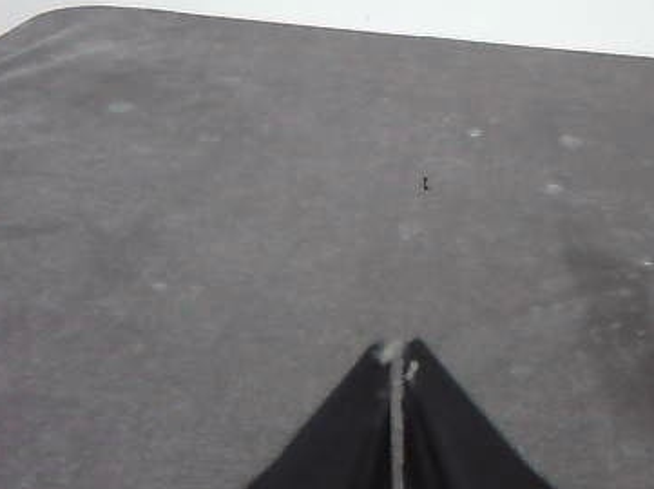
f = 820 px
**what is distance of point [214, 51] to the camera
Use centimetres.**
67.5

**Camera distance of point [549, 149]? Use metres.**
0.532

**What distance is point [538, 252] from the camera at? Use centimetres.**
42.3

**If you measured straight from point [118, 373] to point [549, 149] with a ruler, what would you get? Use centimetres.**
31.8

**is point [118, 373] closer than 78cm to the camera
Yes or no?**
Yes

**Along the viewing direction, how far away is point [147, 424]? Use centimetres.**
31.9

